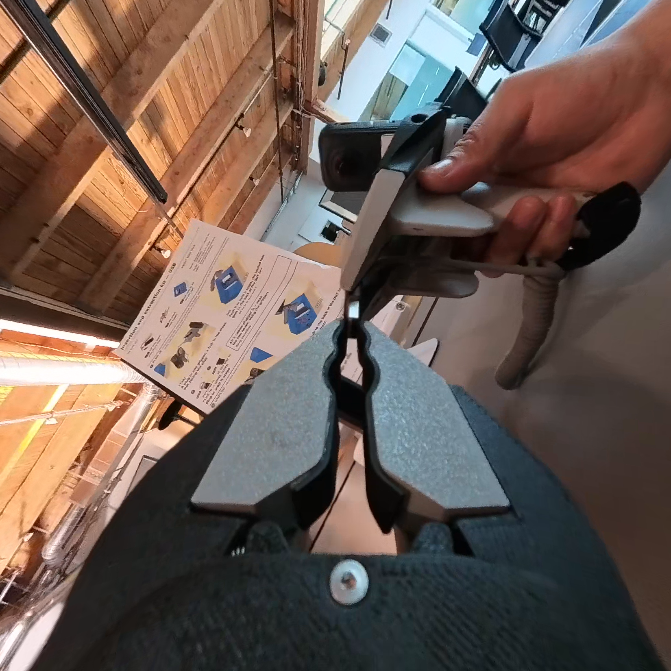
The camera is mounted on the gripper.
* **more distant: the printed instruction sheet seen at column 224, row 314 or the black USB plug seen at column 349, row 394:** the printed instruction sheet
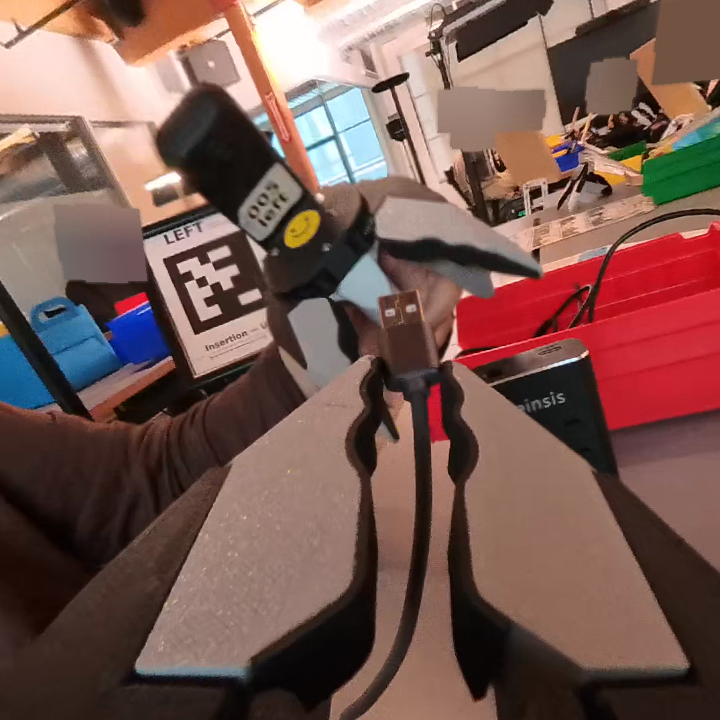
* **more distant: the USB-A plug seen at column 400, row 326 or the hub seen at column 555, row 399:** the hub
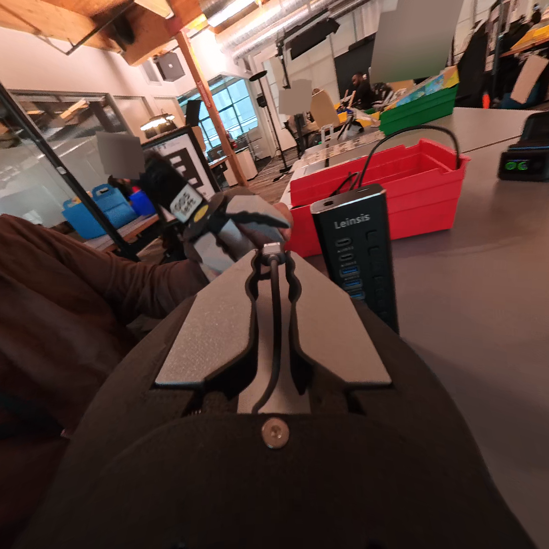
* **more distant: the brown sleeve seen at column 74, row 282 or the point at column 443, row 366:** the brown sleeve seen at column 74, row 282
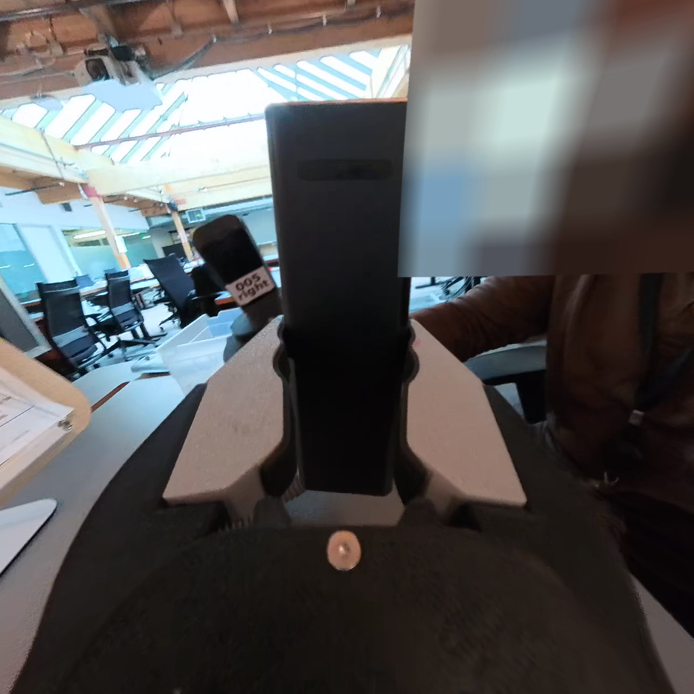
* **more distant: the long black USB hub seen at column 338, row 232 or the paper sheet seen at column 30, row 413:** the paper sheet
